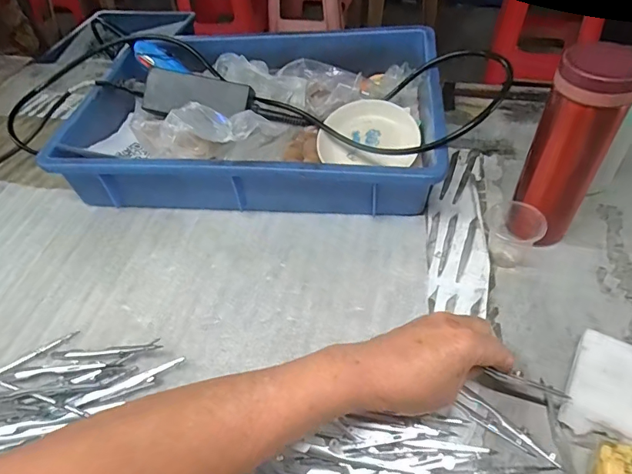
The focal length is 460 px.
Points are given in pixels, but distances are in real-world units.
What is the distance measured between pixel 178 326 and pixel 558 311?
34.9 cm

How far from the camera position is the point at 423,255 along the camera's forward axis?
465mm

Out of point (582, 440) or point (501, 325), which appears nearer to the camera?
point (582, 440)

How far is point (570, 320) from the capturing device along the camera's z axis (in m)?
0.408

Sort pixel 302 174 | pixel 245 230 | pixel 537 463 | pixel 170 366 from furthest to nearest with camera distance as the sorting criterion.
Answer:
pixel 245 230 → pixel 302 174 → pixel 170 366 → pixel 537 463

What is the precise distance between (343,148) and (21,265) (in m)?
0.378

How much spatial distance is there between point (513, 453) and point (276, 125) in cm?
40.6

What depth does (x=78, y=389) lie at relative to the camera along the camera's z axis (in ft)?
1.259

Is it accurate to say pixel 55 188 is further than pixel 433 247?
Yes

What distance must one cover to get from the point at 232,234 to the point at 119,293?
127 mm

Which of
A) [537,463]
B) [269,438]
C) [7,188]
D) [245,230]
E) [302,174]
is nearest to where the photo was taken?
[269,438]

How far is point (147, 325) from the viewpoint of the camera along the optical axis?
0.431 meters

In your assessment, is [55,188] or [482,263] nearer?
[482,263]

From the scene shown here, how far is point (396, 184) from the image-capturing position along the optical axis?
45.5cm

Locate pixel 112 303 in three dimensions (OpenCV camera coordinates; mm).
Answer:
(-200, 65, 449)

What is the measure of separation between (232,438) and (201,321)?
0.643 feet

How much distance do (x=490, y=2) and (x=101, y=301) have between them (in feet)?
6.612

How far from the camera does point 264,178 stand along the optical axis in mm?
469

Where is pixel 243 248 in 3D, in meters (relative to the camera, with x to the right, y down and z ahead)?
(-0.076, 0.012, 0.482)

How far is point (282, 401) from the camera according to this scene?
263mm

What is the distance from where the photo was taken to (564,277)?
43.7 centimetres

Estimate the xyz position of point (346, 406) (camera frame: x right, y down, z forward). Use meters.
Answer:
(0.019, 0.103, 0.278)

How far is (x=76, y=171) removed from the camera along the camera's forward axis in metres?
0.481
